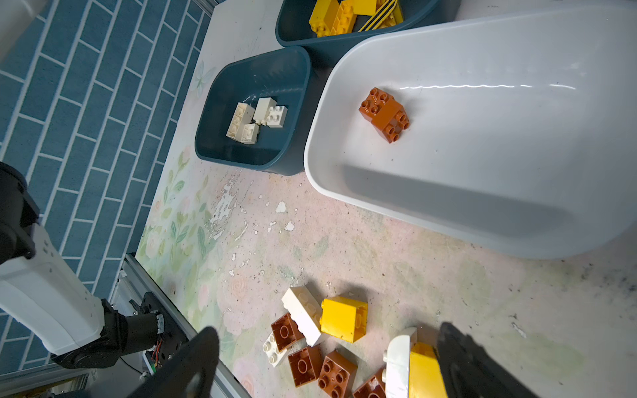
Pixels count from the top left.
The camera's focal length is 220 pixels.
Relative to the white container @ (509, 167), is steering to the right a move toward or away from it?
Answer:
toward
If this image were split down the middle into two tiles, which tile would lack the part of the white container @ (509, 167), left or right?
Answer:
left
